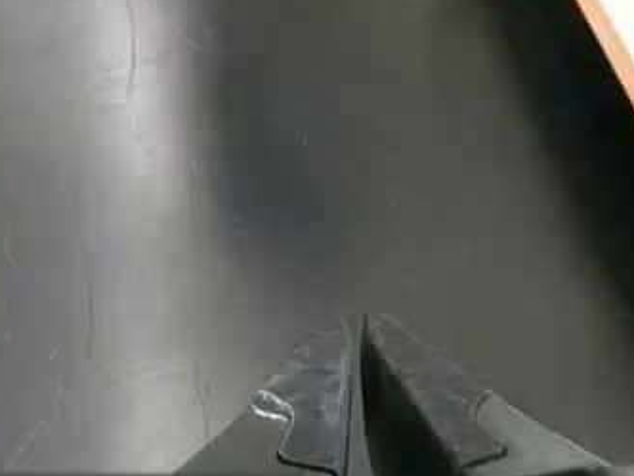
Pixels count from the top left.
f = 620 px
How far does the camera sit from pixel column 598, row 259? Reply in plain English.
Pixel column 598, row 259 sits about 24.3cm away.

Which is closer to the camera if you compare pixel column 153, row 396 and pixel column 470, row 85? Reply in plain English.
Pixel column 153, row 396 is closer.

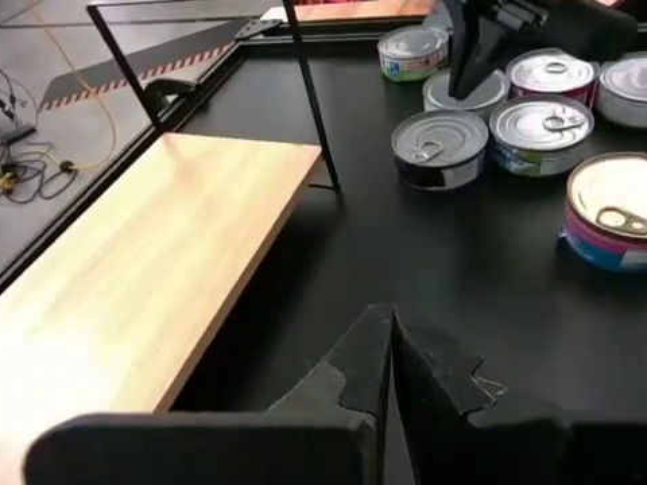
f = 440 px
How far does the camera sit from pixel column 489, row 200? Reply in plain English.
Pixel column 489, row 200 sits about 37.0cm away.

Which is closer to the camera if you compare pixel column 252, row 135 and the gold-topped tin located at column 638, row 202? Reply in plain English.
The gold-topped tin located at column 638, row 202 is closer.

